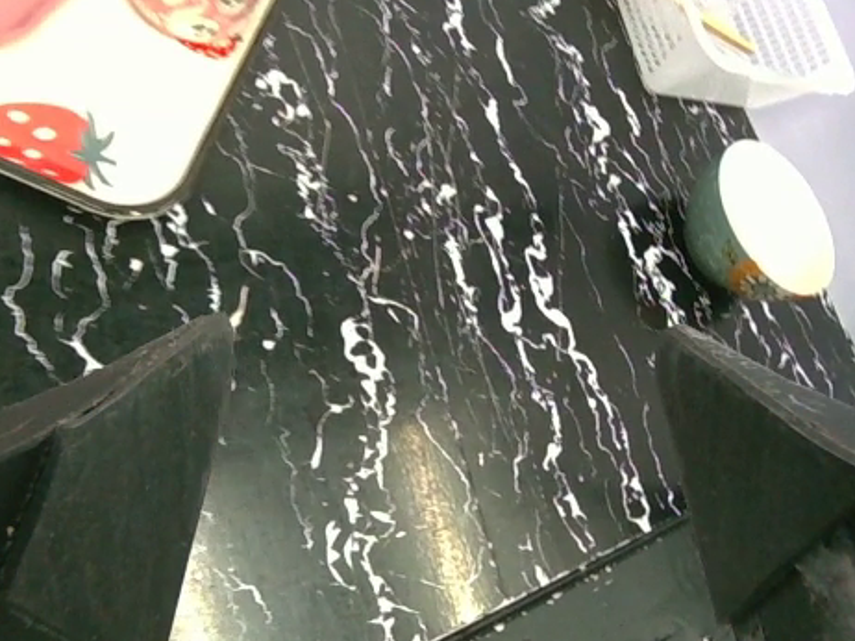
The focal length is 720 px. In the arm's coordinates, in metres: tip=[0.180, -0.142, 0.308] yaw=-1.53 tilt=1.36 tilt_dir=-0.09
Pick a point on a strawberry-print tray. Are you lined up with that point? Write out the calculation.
Strawberry-print tray: at (74, 100)
Going straight down, the gripper lands at: (164, 492)
Offset right in the picture ≈ -0.092 m
Offset up in the picture ≈ 0.219 m
Picture right, in the arm's axes = (cos(yaw), sin(yaw)) = (cos(-1.53), sin(-1.53)) = (0.041, -0.999)
Picture up, in the arm's axes = (-sin(yaw), cos(yaw)) = (0.999, 0.041)
Move = offset right × picture right + offset up × picture up = -0.092 × (0.041, -0.999) + 0.219 × (0.999, 0.041) = (0.215, 0.101) m
New position = tip + move = (0.180, -0.142) + (0.215, 0.101) = (0.395, -0.041) m
Length of the move = √(0.215² + 0.101²) = 0.238 m
Lined up (within 0.02 m)? 0.238 ≥ 0.02, so no
